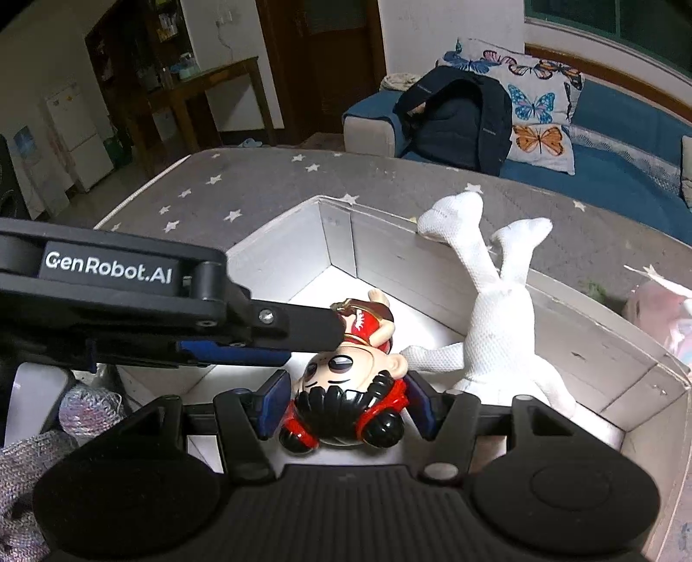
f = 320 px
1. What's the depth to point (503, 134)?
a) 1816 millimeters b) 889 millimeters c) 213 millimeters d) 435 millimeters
b
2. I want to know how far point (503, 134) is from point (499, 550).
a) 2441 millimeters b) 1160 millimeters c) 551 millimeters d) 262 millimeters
b
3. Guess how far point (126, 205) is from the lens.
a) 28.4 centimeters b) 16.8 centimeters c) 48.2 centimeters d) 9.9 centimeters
c
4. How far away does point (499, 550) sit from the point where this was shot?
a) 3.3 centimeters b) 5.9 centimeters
a
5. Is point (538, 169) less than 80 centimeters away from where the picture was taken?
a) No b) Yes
a
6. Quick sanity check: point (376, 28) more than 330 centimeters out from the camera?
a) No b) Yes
a
